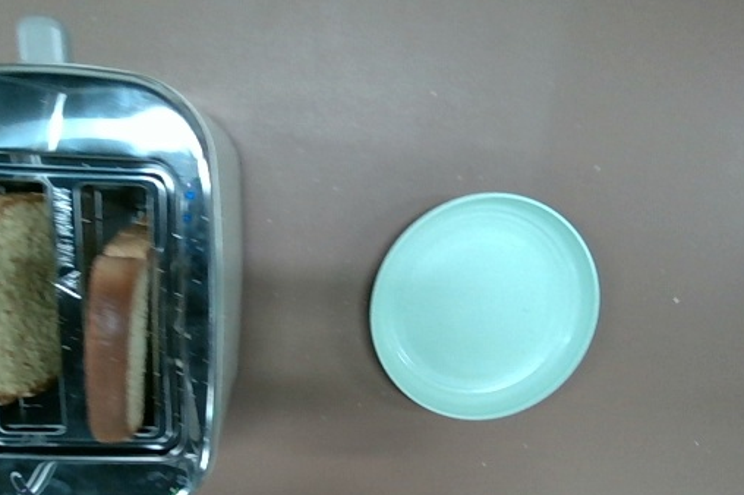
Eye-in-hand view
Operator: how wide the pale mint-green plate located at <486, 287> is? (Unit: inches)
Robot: 7.8 inches.
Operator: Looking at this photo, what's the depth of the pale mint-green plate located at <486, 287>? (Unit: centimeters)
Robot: 49.6 centimeters.
